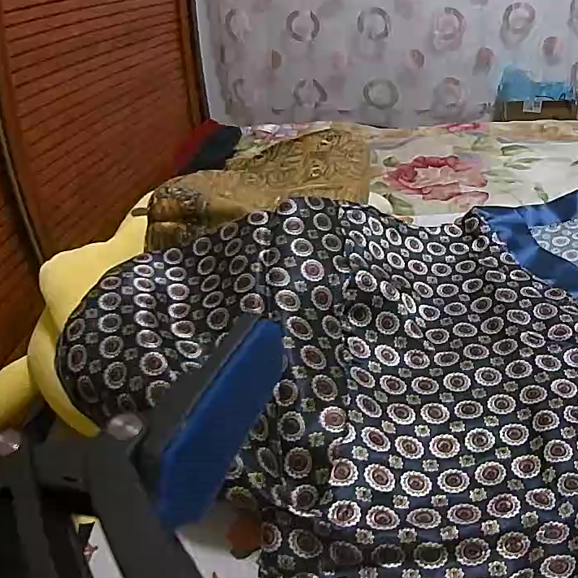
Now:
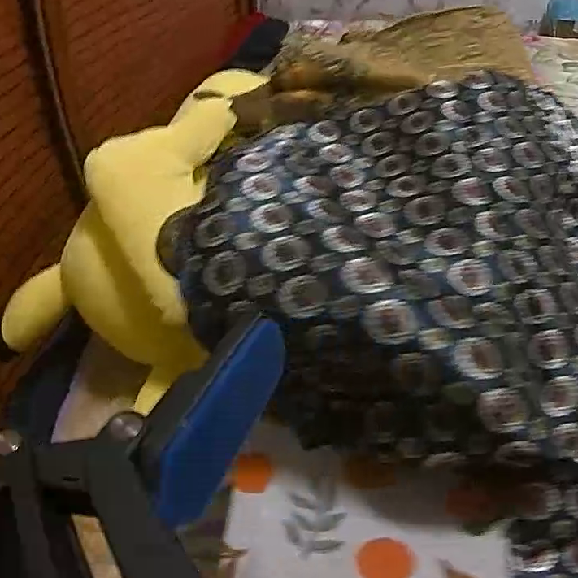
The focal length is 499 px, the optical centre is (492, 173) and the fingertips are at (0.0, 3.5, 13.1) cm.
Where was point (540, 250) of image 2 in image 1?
[302, 349]
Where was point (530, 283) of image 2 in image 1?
[285, 375]
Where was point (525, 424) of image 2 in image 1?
[272, 481]
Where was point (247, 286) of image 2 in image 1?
[101, 398]
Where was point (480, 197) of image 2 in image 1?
[258, 308]
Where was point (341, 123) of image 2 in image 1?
[185, 249]
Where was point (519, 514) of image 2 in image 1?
[262, 547]
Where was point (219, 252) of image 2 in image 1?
[81, 375]
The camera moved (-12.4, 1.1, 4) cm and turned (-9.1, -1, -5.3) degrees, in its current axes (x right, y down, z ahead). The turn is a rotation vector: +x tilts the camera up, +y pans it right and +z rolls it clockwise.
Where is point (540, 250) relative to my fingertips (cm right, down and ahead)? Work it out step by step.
Same point in image 1: (302, 349)
Lens distortion: too large to triangulate
Depth ≈ 21.0 cm
Right of the camera = (x − centre x) × depth ÷ focal length = (540 − 492) × 21.0 ÷ 499 = 2.0 cm
Down from the camera = (y − centre y) × depth ÷ focal length = (250 − 173) × 21.0 ÷ 499 = 3.2 cm
From the fingertips = (right, down, depth) − fingertips = (2.0, 3.2, 21.0) − (0.0, 3.5, 13.1) = (2.0, -0.3, 7.9) cm
Between the fingers? no
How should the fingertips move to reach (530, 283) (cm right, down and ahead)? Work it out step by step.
Same point in image 1: (285, 375)
Lens distortion: too large to triangulate
Depth ≈ 19.3 cm
Right of the camera = (x − centre x) × depth ÷ focal length = (530 − 492) × 19.3 ÷ 499 = 1.5 cm
Down from the camera = (y − centre y) × depth ÷ focal length = (283 − 173) × 19.3 ÷ 499 = 4.3 cm
From the fingertips = (right, down, depth) − fingertips = (1.5, 4.3, 19.3) − (0.0, 3.5, 13.1) = (1.5, 0.8, 6.2) cm
Between the fingers? no
